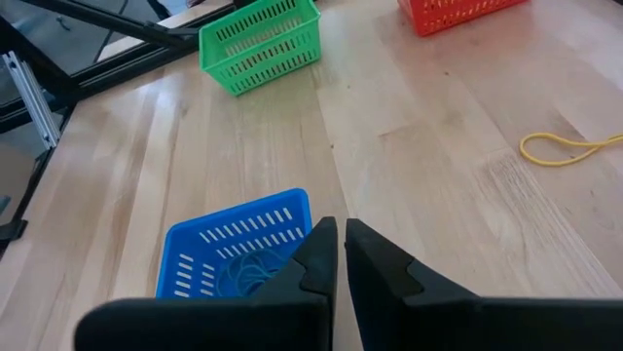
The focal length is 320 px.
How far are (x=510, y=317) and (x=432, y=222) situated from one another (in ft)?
0.700

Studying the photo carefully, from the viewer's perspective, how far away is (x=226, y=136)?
0.372 m

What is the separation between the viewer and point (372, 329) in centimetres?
7.6

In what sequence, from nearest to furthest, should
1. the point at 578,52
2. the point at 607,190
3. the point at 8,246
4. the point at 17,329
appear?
1. the point at 607,190
2. the point at 578,52
3. the point at 17,329
4. the point at 8,246

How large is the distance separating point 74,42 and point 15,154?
11.256 ft

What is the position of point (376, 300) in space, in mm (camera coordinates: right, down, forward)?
(15, 29, 73)

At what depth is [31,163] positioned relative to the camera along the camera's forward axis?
1.584 feet

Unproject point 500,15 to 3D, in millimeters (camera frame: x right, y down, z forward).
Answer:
(205, -176, 341)

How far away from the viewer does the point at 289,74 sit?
0.401 m

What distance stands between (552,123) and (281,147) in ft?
0.786

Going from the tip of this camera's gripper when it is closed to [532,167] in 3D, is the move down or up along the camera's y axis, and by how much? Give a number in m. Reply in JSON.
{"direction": "up", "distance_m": 0.026}

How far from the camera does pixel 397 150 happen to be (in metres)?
0.284

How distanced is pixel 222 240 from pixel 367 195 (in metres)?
0.124

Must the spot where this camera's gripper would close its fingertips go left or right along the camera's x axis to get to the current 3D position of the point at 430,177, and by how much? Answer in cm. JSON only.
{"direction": "right", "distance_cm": 8.6}

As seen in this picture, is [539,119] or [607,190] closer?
[607,190]

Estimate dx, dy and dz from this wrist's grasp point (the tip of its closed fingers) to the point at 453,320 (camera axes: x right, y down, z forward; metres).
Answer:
(0.009, 0.001, -0.066)

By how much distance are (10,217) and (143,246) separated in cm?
25.3

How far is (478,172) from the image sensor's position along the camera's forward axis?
9.76 inches

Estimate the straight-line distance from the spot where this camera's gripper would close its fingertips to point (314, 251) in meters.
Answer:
0.032

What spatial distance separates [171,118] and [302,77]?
0.189 m

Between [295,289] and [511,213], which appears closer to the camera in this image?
[295,289]

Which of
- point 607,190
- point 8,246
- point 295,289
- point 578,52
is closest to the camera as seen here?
point 295,289

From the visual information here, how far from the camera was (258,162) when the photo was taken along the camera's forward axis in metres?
0.331

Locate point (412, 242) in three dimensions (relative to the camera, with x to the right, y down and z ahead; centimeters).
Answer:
(7.4, 4.9, 23.4)

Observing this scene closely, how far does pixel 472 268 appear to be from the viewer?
211 millimetres

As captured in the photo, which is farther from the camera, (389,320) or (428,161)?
(428,161)

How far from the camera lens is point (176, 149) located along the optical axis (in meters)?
0.388
